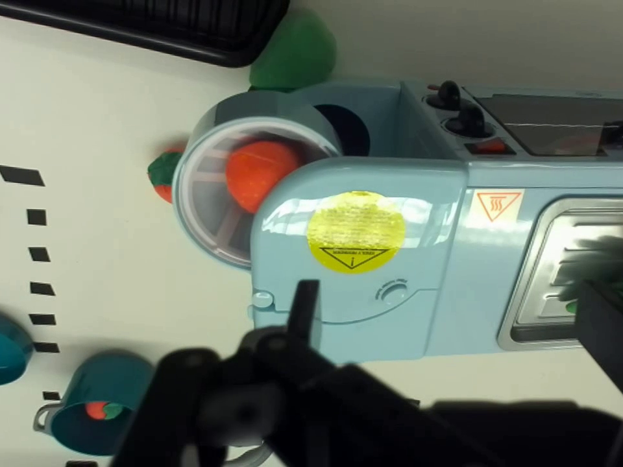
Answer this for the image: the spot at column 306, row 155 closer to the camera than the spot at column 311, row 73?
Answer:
Yes.
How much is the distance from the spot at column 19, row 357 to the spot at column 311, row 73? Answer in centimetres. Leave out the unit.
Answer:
50.9
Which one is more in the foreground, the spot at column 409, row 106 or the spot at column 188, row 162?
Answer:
spot at column 188, row 162
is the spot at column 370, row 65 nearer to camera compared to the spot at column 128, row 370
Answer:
Yes.
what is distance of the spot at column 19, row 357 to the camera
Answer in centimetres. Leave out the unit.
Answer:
62.4
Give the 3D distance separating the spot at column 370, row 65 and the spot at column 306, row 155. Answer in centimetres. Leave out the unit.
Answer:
18.9
